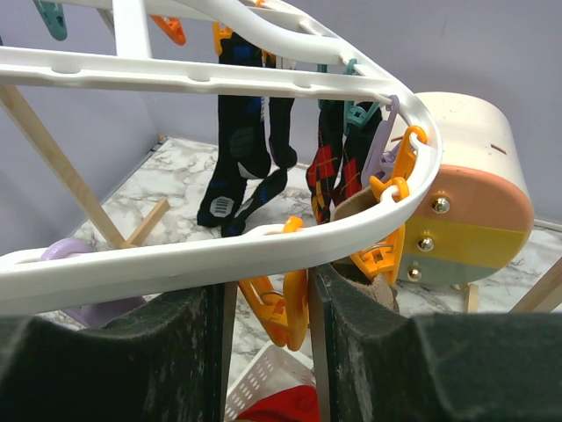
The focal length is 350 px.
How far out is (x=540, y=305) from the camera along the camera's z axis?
0.286m

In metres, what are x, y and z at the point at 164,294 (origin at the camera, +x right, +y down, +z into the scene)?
(-0.033, 0.022, 0.094)

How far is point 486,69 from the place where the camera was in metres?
0.472

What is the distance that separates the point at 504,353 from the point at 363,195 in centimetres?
20.5

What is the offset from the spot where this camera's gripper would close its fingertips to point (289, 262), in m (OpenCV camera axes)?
(0.008, -0.004, -0.038)

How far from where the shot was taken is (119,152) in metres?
0.834

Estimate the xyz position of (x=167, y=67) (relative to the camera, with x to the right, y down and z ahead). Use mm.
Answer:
(-59, -75, 174)

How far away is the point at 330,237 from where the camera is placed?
11.3 centimetres

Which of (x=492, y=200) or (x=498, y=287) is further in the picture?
(x=498, y=287)

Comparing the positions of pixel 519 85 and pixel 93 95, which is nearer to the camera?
pixel 519 85

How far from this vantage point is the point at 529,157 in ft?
1.772

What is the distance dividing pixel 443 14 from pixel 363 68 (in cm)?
30.0

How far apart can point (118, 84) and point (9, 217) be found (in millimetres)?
645

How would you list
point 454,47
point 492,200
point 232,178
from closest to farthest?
point 492,200 < point 454,47 < point 232,178

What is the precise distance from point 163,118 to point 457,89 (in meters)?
0.679

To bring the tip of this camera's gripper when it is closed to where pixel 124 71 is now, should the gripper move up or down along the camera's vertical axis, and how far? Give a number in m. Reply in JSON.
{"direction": "up", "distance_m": 0.089}

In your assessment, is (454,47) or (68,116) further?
(68,116)

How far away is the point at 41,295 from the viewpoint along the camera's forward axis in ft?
0.295

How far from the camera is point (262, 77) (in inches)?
7.60

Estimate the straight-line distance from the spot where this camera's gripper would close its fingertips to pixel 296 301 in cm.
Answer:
2.6

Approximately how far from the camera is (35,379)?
1.34 inches

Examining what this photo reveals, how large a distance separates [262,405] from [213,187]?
0.352m

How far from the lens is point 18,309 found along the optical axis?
90mm

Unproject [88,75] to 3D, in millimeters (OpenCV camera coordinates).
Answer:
(-91, -64, 158)

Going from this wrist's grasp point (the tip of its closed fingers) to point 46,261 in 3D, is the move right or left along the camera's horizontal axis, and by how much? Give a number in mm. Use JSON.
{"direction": "left", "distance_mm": 56}

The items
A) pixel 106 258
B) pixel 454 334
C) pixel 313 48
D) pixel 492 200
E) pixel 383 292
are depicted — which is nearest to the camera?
pixel 454 334

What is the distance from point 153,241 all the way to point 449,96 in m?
0.569
